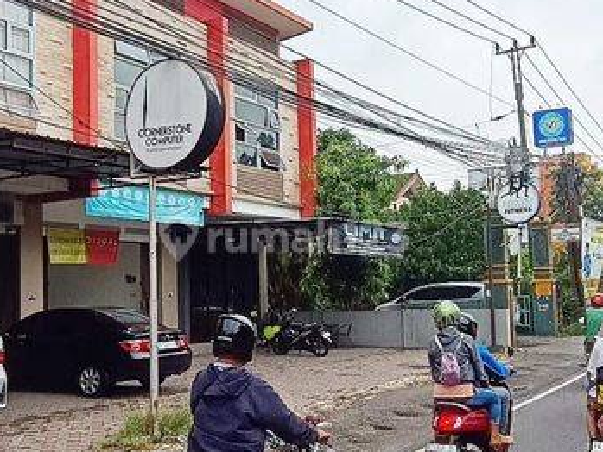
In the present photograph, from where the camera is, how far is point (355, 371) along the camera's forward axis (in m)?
16.4

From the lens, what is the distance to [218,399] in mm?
3948

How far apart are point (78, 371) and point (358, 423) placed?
4919mm

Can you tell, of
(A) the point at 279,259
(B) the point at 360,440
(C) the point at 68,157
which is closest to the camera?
(B) the point at 360,440

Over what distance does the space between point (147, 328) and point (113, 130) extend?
6197 millimetres

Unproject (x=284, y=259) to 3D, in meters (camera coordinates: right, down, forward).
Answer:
(-0.49, 0.94, 23.63)

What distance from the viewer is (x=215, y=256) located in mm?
23180

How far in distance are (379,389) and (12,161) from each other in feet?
22.3

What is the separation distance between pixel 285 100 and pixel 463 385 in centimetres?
1368

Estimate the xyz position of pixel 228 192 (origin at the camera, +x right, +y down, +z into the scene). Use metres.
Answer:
(-1.70, -0.79, 19.82)

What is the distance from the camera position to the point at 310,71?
913 inches

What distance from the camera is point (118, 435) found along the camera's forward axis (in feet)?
30.9

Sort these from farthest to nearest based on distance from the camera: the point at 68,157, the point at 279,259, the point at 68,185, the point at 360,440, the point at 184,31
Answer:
the point at 279,259
the point at 184,31
the point at 68,185
the point at 68,157
the point at 360,440

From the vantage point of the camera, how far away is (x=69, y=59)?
16.8m

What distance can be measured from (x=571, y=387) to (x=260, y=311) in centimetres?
1143

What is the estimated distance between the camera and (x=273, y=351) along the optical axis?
66.7 ft

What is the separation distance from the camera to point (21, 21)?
15791 mm

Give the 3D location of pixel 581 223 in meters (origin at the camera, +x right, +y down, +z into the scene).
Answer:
(7.29, -0.06, 22.29)

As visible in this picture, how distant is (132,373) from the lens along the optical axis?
12.6 meters

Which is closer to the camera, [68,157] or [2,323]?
[68,157]

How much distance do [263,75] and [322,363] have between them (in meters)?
7.99

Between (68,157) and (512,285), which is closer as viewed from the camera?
(68,157)

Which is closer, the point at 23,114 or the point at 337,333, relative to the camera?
the point at 23,114
